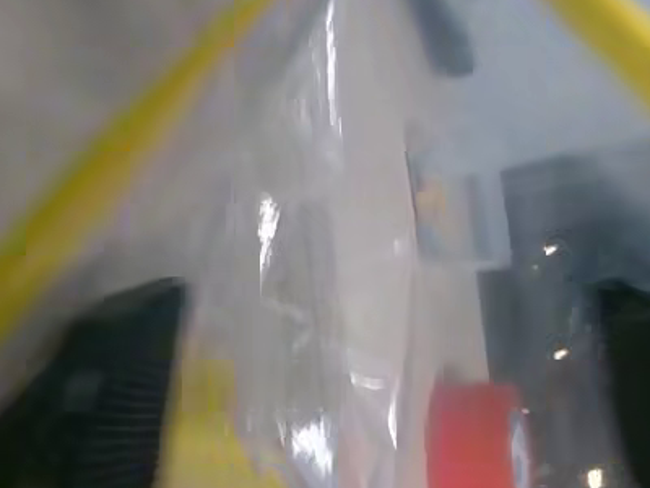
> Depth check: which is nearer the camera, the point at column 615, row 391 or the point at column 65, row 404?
point at column 65, row 404
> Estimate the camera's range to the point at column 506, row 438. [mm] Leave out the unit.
343
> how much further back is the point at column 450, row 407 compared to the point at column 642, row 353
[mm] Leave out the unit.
275
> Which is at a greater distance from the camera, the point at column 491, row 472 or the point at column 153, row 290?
point at column 491, row 472
